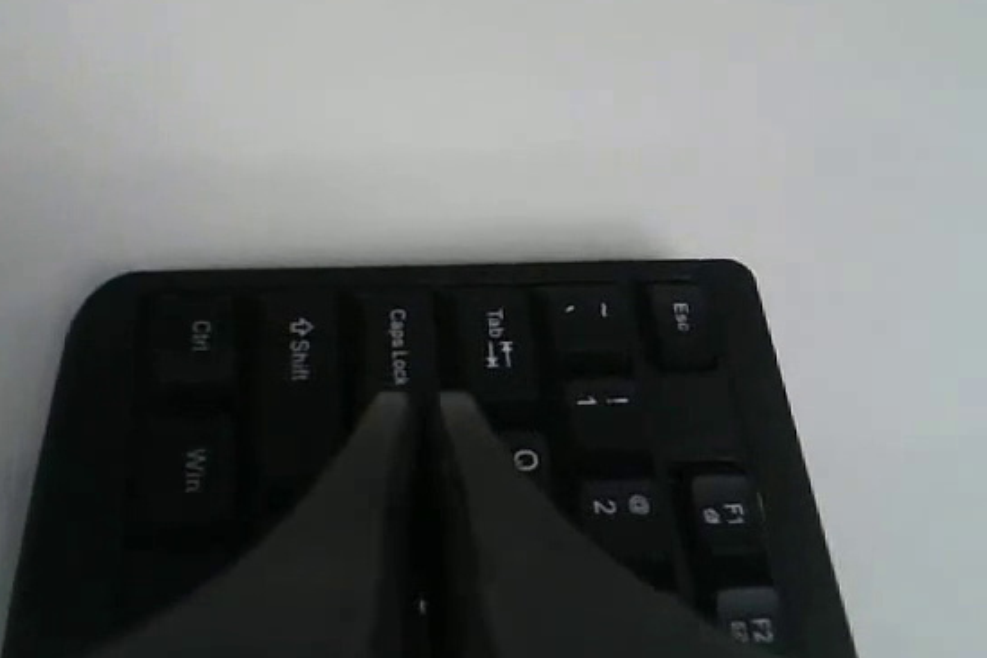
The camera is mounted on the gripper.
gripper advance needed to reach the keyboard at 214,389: 44 millimeters
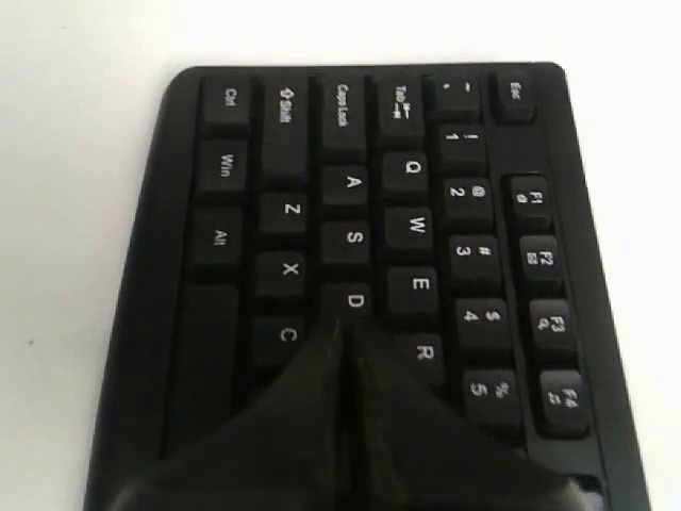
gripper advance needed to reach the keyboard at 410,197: 55 millimeters
